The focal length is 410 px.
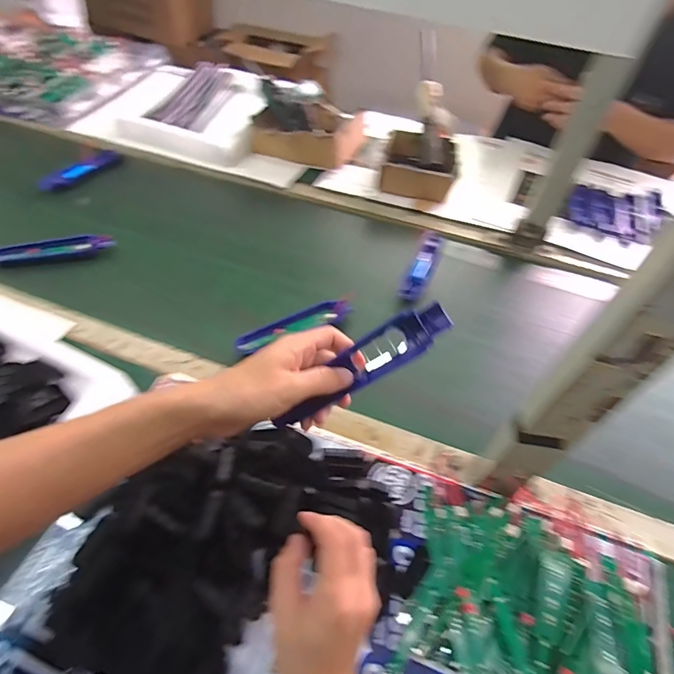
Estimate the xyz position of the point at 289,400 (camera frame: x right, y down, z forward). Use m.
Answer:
(-0.037, 0.050, 0.317)

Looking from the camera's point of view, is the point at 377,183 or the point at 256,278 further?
the point at 377,183

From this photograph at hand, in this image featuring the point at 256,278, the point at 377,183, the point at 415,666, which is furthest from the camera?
the point at 377,183

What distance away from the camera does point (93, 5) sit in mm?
1561

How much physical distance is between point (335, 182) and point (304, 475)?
0.596 m

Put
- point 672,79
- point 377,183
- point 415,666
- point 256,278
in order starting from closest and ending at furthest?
point 415,666, point 672,79, point 256,278, point 377,183

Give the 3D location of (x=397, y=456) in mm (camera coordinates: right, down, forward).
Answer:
(69, 136, 466)

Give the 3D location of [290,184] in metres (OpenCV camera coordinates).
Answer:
(-0.091, -0.300, 0.805)

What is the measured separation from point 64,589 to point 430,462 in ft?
1.201

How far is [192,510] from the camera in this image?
1.220ft

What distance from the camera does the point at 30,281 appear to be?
67.6 cm

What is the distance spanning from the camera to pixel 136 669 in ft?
1.048

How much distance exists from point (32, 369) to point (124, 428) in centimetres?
26.9

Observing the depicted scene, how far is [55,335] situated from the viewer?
1.795 feet

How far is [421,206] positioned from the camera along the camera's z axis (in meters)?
0.781

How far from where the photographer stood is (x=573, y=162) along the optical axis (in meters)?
0.601

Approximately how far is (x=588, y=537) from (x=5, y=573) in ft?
1.799

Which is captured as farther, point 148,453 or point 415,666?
point 415,666

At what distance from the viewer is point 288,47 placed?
2221 millimetres

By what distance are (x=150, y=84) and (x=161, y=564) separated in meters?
1.137

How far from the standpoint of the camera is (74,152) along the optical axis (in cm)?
84.2

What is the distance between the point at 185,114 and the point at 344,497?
91.1 centimetres

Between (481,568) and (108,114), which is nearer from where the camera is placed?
(481,568)
